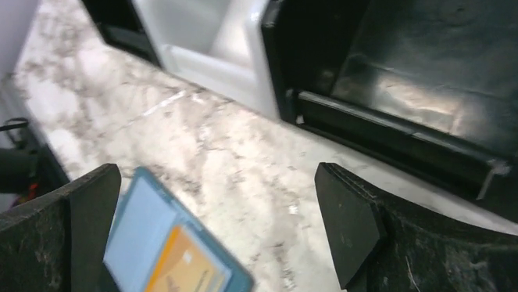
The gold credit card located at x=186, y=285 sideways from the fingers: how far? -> 2.9 centimetres left
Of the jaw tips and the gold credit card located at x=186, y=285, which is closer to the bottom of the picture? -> the gold credit card located at x=186, y=285
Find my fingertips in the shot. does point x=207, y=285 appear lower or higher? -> lower
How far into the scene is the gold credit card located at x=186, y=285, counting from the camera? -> roughly 25.4 centimetres
